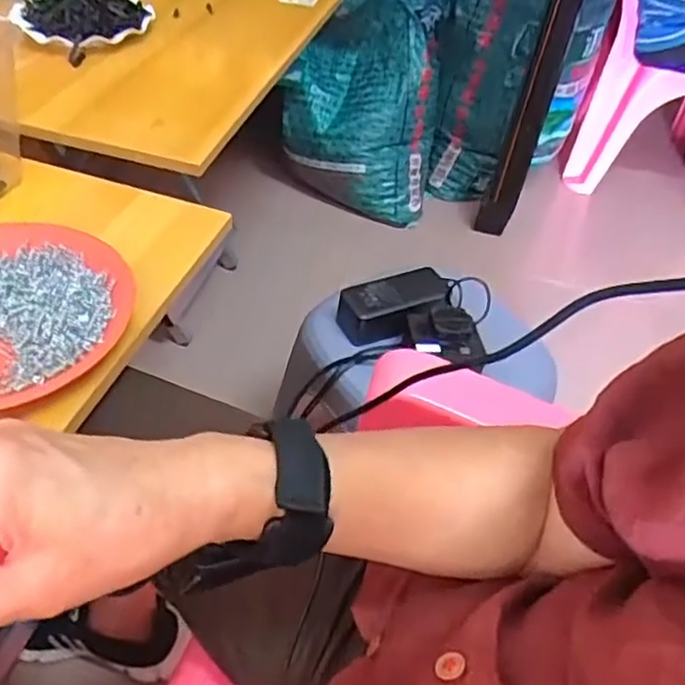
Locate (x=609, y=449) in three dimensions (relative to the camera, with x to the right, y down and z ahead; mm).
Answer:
(109, 43, 288)

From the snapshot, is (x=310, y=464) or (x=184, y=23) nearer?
(x=310, y=464)

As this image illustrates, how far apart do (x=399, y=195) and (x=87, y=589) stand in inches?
50.79

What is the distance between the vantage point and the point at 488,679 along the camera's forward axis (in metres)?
0.28

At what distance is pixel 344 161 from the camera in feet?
4.60

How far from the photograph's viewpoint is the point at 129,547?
0.795 ft

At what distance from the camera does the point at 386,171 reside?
1.42 meters

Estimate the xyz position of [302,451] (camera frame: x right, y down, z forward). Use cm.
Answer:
(-1.8, 4.7, 29.2)

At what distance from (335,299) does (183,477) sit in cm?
58.4

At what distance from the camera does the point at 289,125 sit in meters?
1.37

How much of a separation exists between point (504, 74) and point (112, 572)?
1309 mm

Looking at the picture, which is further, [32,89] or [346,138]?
[346,138]

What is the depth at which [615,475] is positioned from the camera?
27.5cm

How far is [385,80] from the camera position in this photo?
53.21 inches

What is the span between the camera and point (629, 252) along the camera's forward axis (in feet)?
5.86

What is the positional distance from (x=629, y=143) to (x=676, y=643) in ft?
5.31

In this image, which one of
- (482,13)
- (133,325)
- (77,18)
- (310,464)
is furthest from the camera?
(482,13)

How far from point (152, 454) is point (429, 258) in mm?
1298

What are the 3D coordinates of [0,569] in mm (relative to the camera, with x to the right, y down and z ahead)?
(-123, 82, 233)

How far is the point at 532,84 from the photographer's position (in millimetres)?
1327

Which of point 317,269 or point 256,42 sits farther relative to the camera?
point 317,269

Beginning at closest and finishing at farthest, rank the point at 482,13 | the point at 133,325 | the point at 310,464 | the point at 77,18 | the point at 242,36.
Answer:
the point at 310,464 → the point at 133,325 → the point at 77,18 → the point at 242,36 → the point at 482,13

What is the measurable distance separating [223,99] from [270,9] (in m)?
0.30
